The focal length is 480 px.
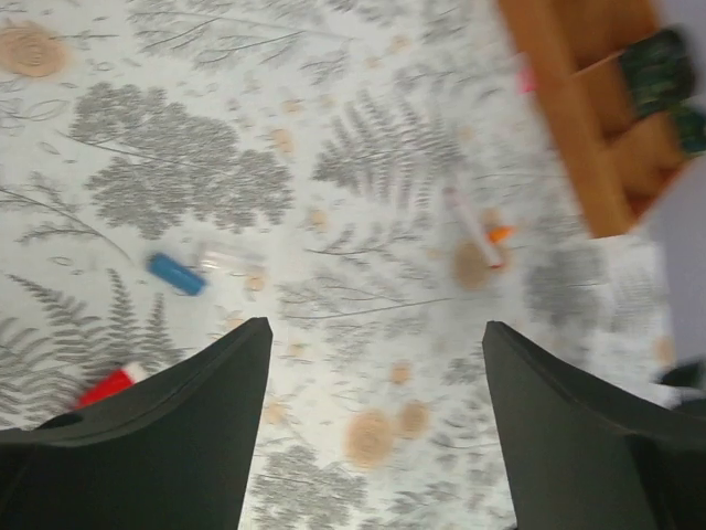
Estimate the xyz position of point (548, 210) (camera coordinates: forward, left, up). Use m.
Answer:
(0.487, -0.207, 0.058)

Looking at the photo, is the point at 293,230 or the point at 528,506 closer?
the point at 528,506

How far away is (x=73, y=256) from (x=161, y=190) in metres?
0.059

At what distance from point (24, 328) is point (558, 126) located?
0.483m

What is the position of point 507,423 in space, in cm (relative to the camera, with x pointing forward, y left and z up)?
(12.0, -4.0, -4.1)

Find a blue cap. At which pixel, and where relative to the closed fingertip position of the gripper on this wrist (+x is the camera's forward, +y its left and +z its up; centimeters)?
(178, 273), offset (13.0, 10.8, 1.5)

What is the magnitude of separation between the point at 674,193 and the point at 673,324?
0.633ft

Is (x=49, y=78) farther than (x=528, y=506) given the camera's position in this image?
Yes

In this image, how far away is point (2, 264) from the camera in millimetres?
243

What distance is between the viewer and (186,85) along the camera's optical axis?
300 millimetres

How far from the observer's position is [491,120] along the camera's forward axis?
1.482 ft

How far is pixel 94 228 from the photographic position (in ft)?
0.870

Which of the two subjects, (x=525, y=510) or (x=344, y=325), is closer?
(x=525, y=510)

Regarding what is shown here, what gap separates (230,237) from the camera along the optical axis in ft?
0.997

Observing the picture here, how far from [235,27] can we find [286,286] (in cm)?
17.6

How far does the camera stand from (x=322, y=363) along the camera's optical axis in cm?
32.9

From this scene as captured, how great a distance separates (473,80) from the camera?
0.443 m

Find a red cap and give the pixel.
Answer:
(109, 384)

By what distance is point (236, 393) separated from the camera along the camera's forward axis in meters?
0.117
